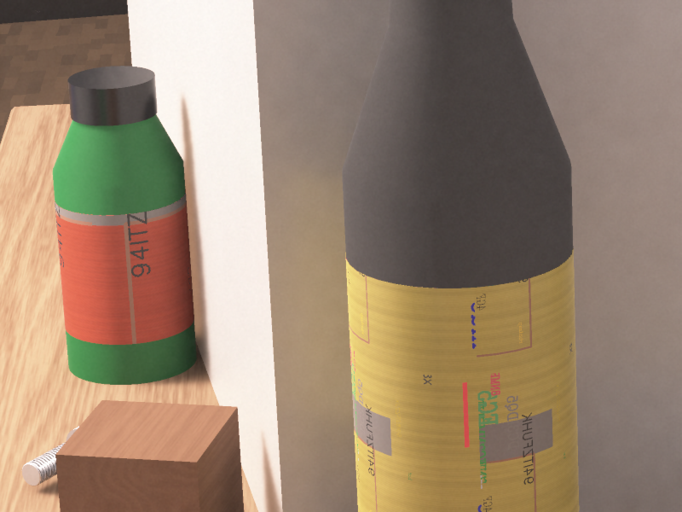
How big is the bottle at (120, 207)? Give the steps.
True size ≈ 11.0 cm
Endpoints: (110, 67), (134, 384)
Size in the image = sqrt((134 - 110)^2 + (384 - 67)^2) = 318 px
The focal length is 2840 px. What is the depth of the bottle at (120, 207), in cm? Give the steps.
Distance = focal length * true size / size in the image = 2840 * 11.0 / 318 = 98.2 cm
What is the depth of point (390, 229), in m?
0.722
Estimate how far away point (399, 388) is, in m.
0.736
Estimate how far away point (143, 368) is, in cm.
98.5
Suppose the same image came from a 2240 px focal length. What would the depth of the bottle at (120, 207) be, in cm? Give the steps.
Distance = focal length * true size / size in the image = 2240 * 11.0 / 318 = 77.5 cm
